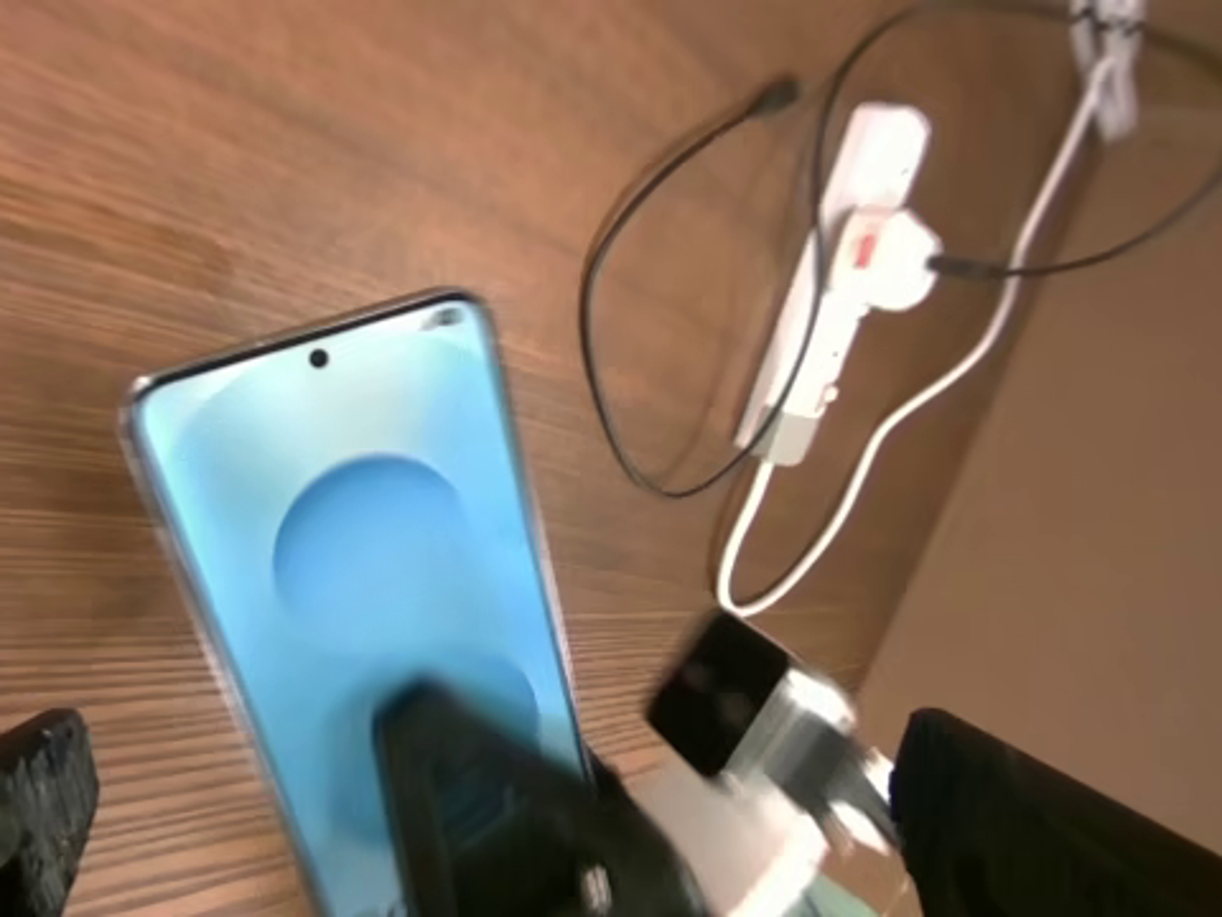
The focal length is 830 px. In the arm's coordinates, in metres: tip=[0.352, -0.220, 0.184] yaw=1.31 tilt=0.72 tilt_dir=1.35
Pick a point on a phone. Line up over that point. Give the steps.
Phone: at (327, 457)
Where the gripper would land: (208, 505)
Offset right in the picture: about 0.021 m
Offset up in the picture: about 0.006 m
Picture right, in the arm's axes = (cos(yaw), sin(yaw)) = (cos(1.31), sin(1.31)) = (0.258, 0.966)
Picture up, in the arm's axes = (-sin(yaw), cos(yaw)) = (-0.966, 0.258)
Move = offset right * picture right + offset up * picture up = 0.021 * (0.258, 0.966) + 0.006 * (-0.966, 0.258) = (0.000, 0.022) m
New position = tip + move = (0.352, -0.220) + (0.000, 0.022) = (0.352, -0.198) m
Length of the move = sqrt(0.000^2 + 0.022^2) = 0.022 m
Already lined up (within 0.02 m)? 0.022 >= 0.02, so no
